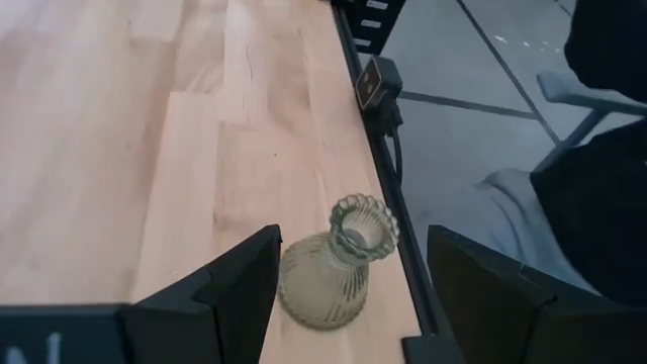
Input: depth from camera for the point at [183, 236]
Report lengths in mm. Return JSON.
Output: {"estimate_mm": 240}
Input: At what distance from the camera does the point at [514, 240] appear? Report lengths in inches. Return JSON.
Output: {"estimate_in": 20.5}
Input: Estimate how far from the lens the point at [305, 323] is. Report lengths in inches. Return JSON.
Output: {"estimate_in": 8.8}
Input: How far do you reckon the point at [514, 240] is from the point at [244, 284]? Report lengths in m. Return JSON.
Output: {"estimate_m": 0.555}
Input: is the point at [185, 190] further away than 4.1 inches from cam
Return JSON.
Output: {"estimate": true}
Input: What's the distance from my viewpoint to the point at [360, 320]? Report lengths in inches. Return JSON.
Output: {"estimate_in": 9.5}
